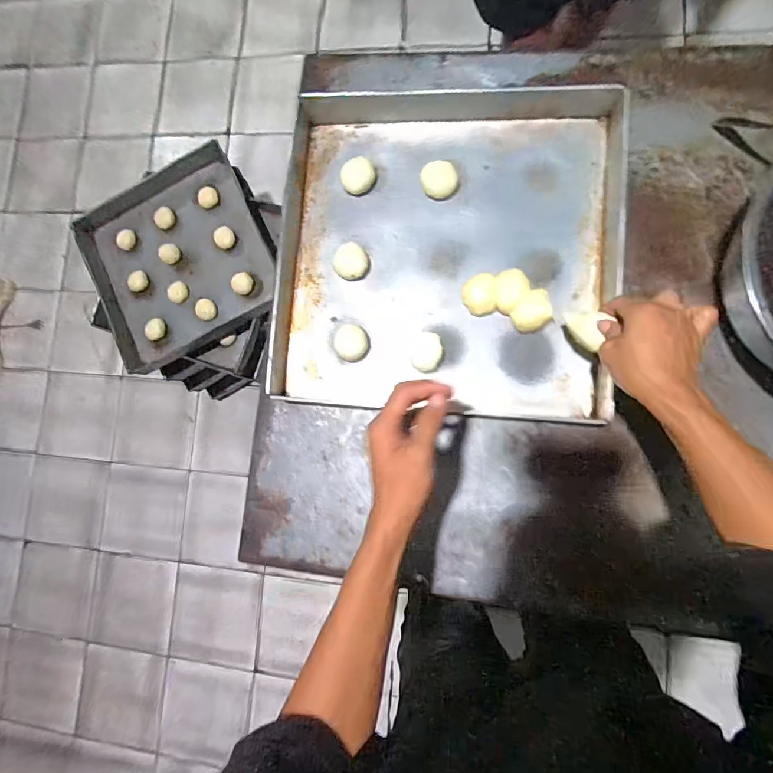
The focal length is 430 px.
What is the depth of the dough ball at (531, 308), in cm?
60.9
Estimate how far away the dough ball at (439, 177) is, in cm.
64.1
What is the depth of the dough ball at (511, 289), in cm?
61.7
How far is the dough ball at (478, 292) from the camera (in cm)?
62.5
